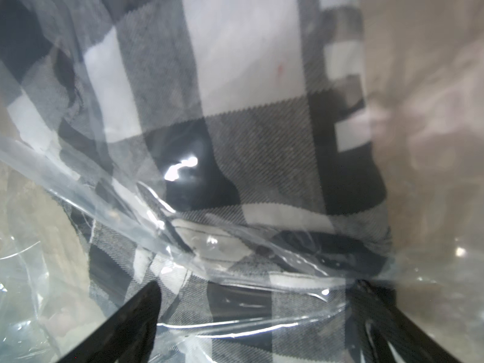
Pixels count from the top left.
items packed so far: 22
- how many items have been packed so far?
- 22 items have been packed so far.
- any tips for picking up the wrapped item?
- Grip the fabric along with the plastic, since the loose film alone could slip or tear.
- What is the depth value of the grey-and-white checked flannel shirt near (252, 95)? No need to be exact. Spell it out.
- Seventy-four millimetres.
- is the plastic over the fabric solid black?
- No, the plastic is clear and you can see the fabric through it.
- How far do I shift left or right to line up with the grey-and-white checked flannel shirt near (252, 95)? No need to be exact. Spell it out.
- Two millimetres to the left.
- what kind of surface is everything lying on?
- It's lying on a plain beige or light brown surface.
